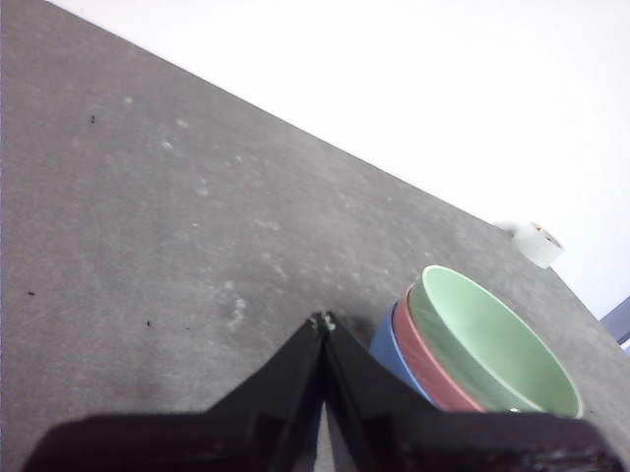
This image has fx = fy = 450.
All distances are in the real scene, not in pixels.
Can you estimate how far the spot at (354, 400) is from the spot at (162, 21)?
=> The distance is about 74.3 centimeters.
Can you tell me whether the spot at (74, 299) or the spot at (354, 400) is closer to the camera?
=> It's the spot at (354, 400).
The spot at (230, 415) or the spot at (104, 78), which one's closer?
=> That would be the spot at (230, 415).
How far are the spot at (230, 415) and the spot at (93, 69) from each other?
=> About 60.6 centimeters apart.
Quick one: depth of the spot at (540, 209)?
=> It's about 114.8 centimeters away.
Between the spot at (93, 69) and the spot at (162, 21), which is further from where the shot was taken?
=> The spot at (162, 21) is more distant.
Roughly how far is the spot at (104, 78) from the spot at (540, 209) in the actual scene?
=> The distance is about 102.6 centimeters.
